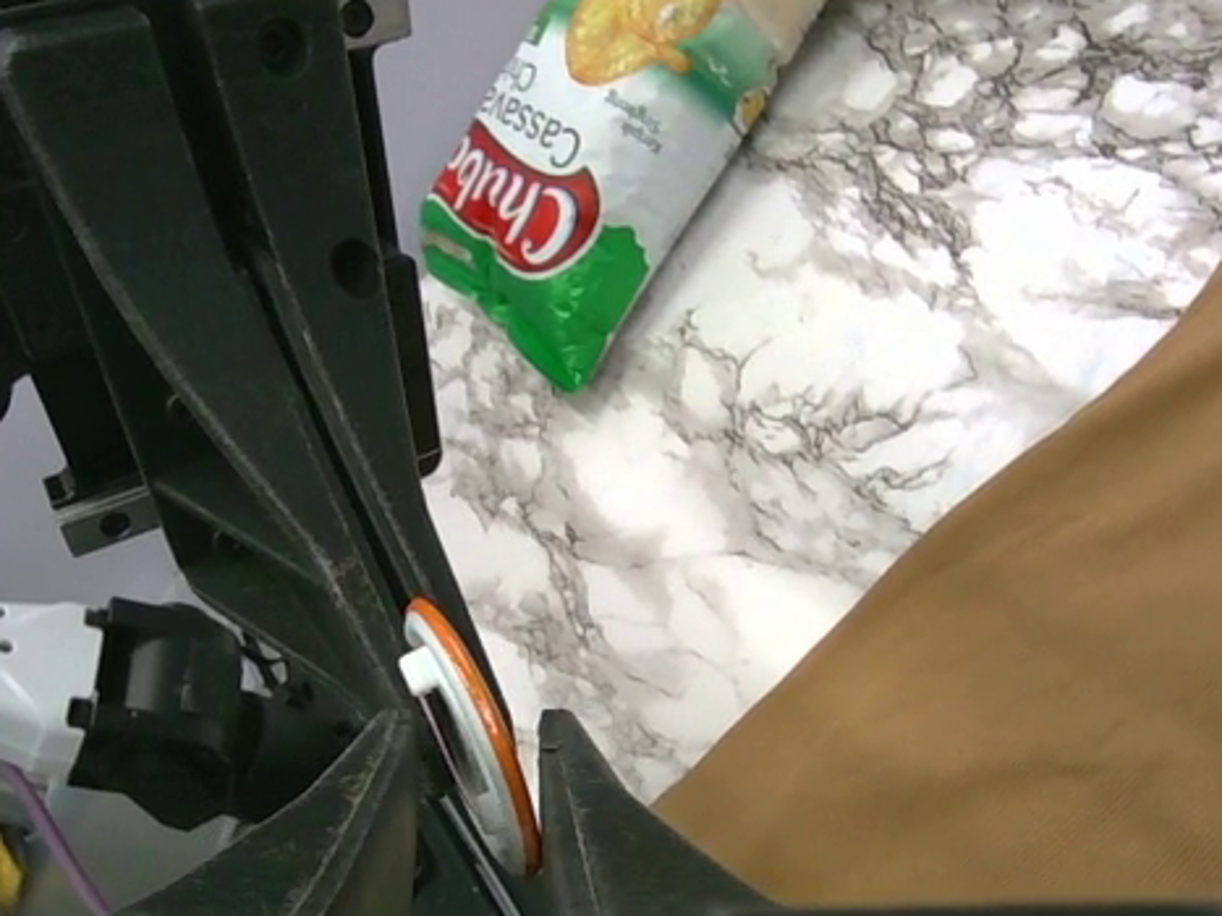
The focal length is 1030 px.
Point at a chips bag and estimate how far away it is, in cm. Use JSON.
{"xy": [642, 77], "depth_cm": 46.5}
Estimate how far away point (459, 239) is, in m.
0.561
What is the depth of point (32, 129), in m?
0.138
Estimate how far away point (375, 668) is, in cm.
15.6
